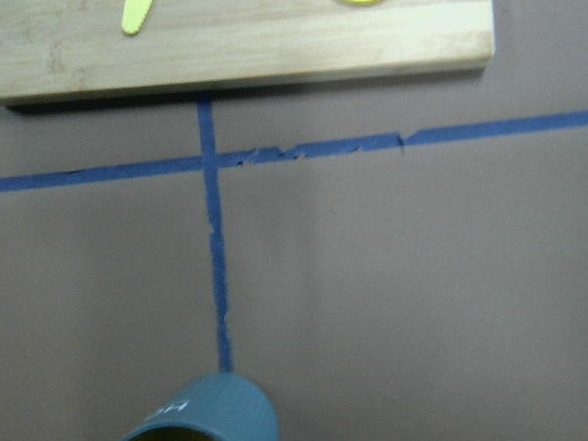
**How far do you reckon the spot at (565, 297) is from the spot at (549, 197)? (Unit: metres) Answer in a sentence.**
The estimated distance from the spot at (549, 197) to the spot at (565, 297) is 0.065m.

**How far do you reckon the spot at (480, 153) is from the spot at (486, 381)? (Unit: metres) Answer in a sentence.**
The estimated distance from the spot at (486, 381) to the spot at (480, 153) is 0.147m.

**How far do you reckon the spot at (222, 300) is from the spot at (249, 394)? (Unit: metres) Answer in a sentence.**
The estimated distance from the spot at (249, 394) to the spot at (222, 300) is 0.063m.

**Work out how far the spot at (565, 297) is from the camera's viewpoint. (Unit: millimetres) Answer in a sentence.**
Measured from the camera, the spot at (565, 297) is 317mm away.

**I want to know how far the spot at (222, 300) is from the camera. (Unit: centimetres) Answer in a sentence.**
The distance from the camera to the spot at (222, 300) is 32.8cm.

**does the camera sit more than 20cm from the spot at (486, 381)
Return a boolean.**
True

